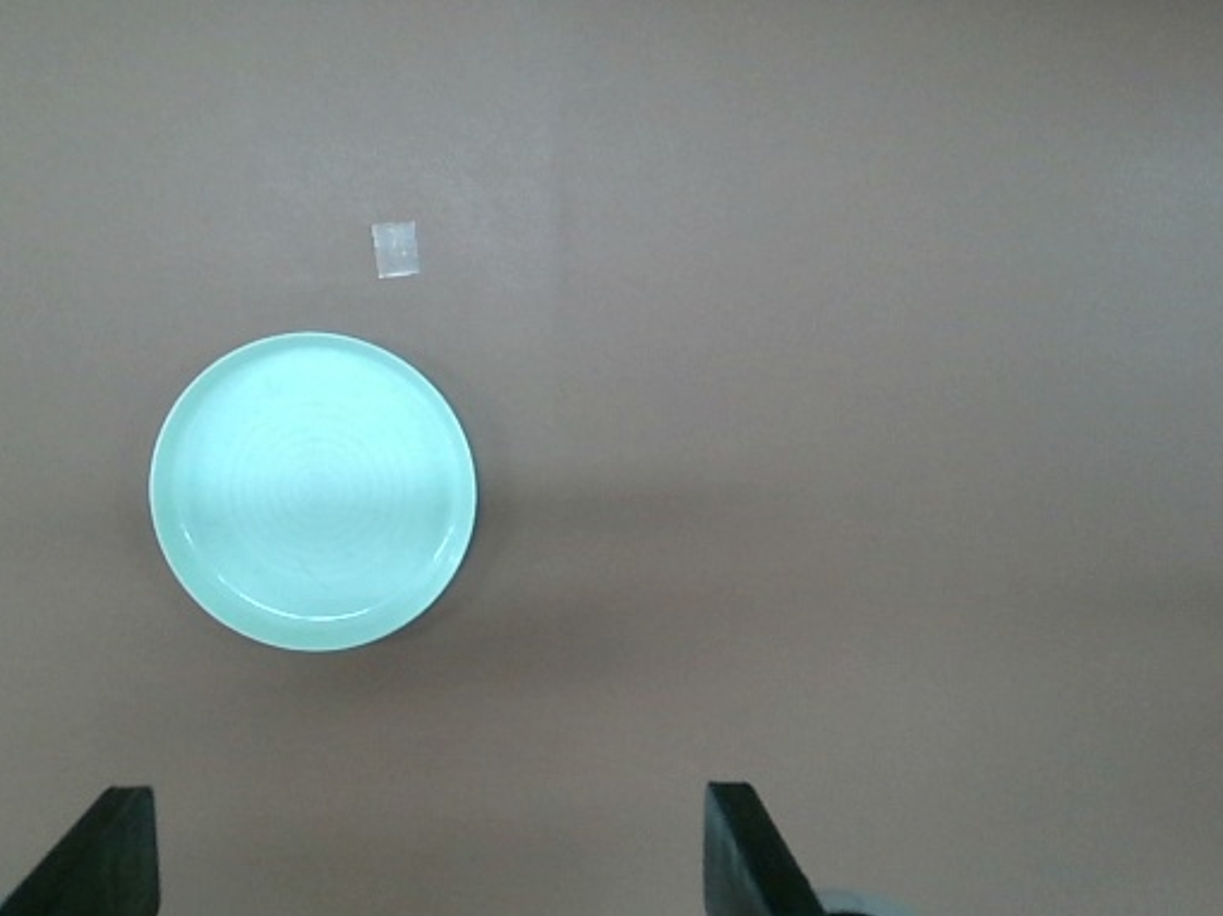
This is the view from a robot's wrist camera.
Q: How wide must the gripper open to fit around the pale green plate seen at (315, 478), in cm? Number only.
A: 18.5
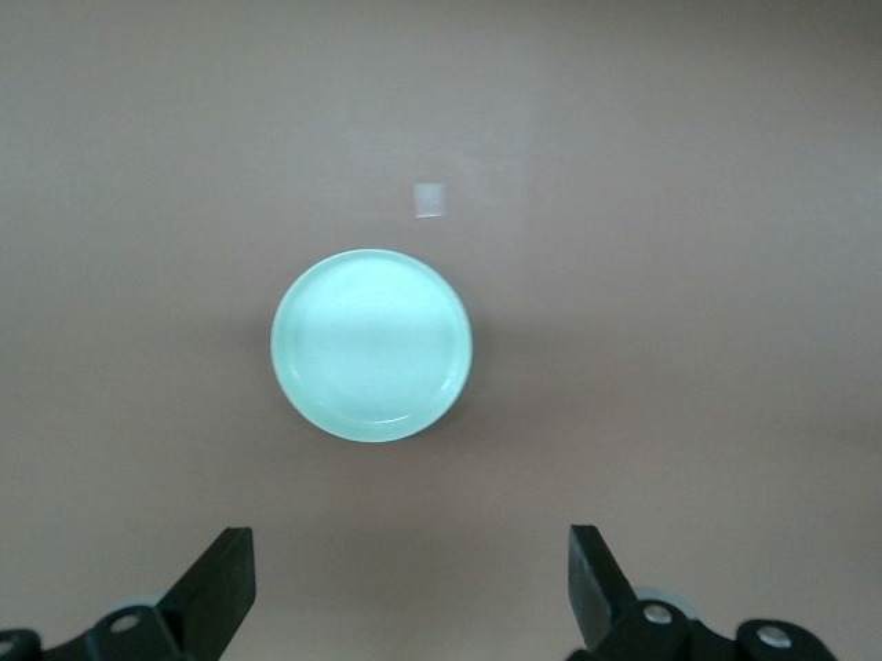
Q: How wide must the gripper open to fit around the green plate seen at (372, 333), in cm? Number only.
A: 18.7
